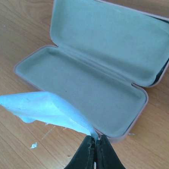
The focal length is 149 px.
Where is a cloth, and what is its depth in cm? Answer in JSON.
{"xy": [44, 105], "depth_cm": 11.3}
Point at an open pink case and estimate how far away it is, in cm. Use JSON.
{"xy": [86, 83], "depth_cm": 18.1}
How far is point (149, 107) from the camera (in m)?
0.17
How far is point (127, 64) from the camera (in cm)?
17.1
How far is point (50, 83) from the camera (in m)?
0.18
